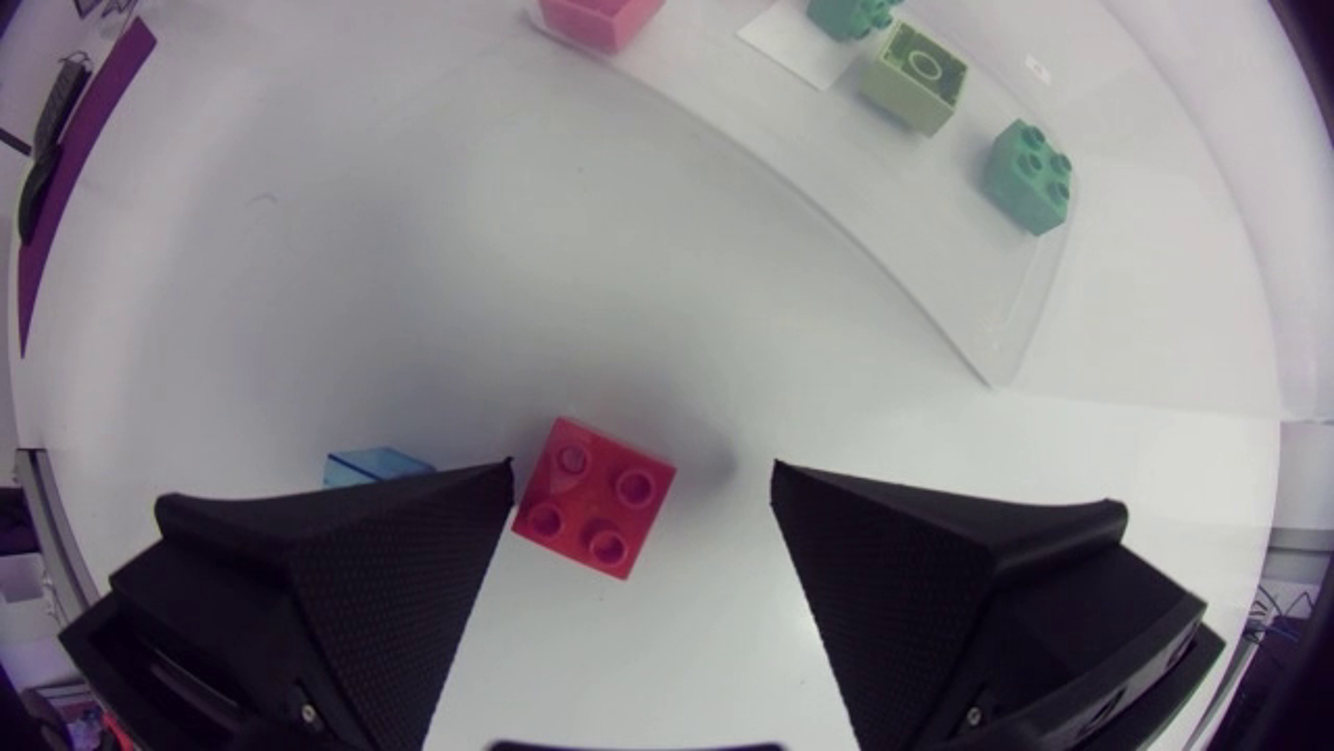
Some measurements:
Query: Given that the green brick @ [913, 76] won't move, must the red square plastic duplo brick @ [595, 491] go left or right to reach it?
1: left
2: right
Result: 2
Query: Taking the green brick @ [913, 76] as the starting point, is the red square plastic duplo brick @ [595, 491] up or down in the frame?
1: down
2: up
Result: 1
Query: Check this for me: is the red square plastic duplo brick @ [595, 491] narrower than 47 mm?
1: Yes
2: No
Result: 1
